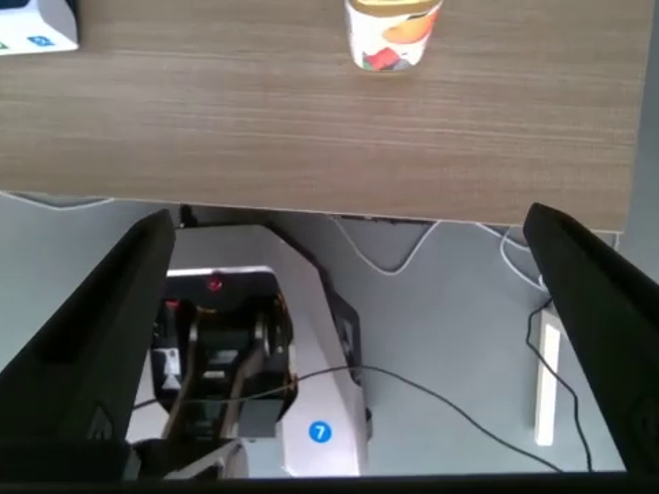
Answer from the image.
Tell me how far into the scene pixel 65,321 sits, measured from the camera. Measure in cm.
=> Depth: 8.1 cm.
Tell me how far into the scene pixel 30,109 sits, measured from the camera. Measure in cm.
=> Depth: 41.4 cm.
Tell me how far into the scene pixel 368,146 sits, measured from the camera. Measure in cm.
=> Depth: 39.8 cm.
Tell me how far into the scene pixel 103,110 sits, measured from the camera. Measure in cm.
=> Depth: 41.0 cm.
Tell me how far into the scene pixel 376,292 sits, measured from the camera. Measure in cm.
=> Depth: 113.8 cm.
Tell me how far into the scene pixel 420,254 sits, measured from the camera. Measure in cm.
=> Depth: 112.6 cm.
